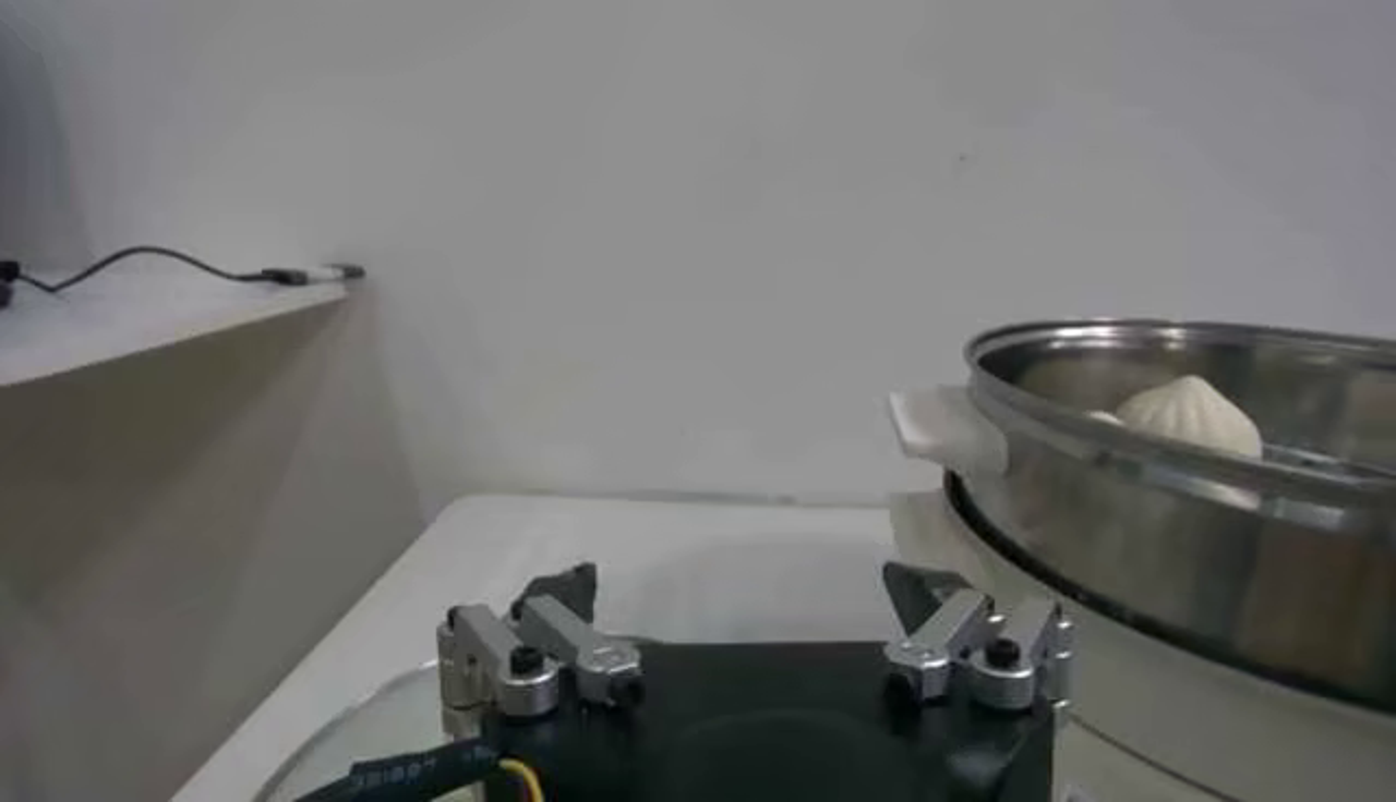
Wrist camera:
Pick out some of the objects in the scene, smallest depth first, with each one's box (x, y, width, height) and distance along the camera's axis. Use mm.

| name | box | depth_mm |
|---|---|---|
| metal steamer pot | [892, 320, 504, 393] | 223 |
| white steamed bun | [1115, 375, 148, 83] | 393 |
| black USB cable | [0, 246, 366, 48] | 553 |

